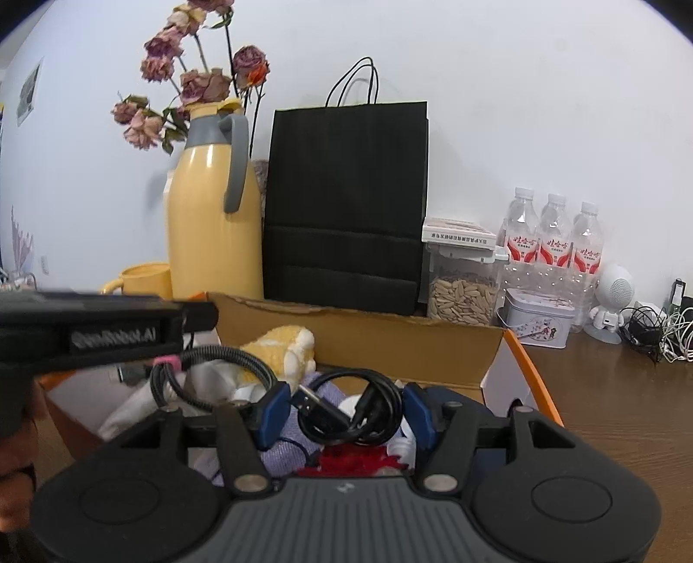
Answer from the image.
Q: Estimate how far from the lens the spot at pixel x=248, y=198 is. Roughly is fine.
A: 0.39 m
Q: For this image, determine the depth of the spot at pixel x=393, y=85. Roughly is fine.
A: 0.46 m
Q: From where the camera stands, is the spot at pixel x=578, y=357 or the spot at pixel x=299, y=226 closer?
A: the spot at pixel x=578, y=357
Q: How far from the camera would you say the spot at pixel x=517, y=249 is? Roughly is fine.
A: 0.45 m
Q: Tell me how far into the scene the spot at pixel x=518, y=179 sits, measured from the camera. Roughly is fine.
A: 0.46 m
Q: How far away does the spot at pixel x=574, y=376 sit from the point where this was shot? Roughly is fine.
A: 0.33 m
